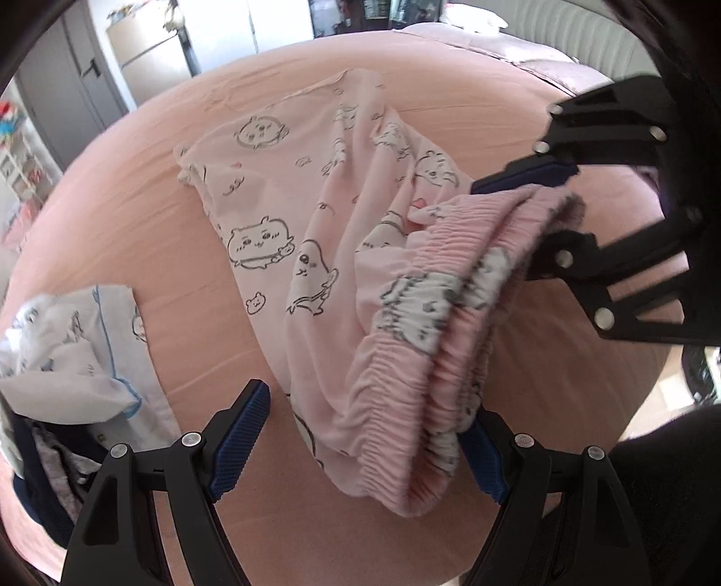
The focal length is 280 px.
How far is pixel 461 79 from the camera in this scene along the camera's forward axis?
34.8 centimetres

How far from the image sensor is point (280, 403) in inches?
5.78

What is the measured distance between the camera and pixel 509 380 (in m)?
0.14

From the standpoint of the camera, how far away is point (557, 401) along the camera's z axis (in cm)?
13.6

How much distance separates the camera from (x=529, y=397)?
13.9 cm

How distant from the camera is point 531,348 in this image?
0.15 m
